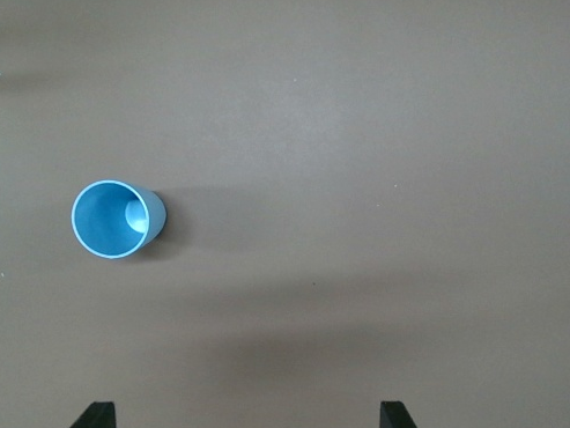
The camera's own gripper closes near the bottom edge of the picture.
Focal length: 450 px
- sideways offset of the blue cup from fingertips: Left 18 cm.
- depth to the blue cup: 53 cm.
- Wrist-cam up/down from the gripper's centerline toward the blue cup: Up.
